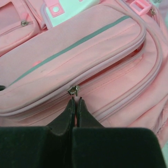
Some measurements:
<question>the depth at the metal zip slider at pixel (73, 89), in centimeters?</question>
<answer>15 cm</answer>
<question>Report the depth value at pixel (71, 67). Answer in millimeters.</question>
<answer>151 mm</answer>
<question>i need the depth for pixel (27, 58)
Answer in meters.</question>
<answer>0.19 m</answer>
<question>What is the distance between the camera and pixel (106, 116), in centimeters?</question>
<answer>16 cm</answer>
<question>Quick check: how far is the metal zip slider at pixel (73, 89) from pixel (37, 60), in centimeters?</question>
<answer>7 cm</answer>
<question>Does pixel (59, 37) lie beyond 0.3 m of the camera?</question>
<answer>no</answer>
